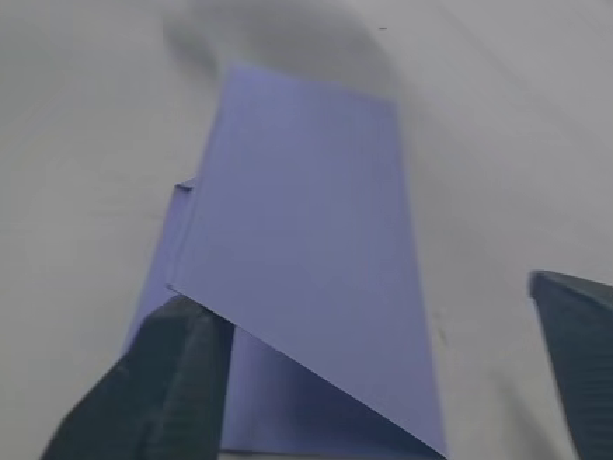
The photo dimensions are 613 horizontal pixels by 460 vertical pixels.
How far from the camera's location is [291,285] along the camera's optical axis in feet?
0.347

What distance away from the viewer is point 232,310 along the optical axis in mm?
93

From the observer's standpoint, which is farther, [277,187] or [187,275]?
[277,187]

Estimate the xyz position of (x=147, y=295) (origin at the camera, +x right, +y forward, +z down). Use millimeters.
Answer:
(-37, 130, 15)

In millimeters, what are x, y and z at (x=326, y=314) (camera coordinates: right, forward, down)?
(4, 109, 17)

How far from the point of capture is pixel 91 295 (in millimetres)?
134

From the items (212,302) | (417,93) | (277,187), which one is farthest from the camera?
(417,93)

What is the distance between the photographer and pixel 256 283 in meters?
0.100

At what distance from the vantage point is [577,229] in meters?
0.169

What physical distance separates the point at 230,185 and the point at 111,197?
5.9 cm

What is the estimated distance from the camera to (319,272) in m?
0.113

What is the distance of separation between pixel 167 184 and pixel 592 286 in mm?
119

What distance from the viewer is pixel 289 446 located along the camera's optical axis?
0.109m

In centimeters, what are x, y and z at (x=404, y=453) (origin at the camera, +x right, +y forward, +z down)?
(2.0, 11.1, 4.6)

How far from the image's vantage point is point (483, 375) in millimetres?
125

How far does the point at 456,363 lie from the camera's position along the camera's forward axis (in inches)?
4.97

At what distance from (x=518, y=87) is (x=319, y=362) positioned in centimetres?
17.9

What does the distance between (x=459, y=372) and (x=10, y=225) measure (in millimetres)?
123

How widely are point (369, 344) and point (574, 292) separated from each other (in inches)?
1.74

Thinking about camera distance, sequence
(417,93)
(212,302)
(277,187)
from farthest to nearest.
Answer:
(417,93) → (277,187) → (212,302)

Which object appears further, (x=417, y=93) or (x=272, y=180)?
(x=417, y=93)

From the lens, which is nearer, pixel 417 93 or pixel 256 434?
pixel 256 434
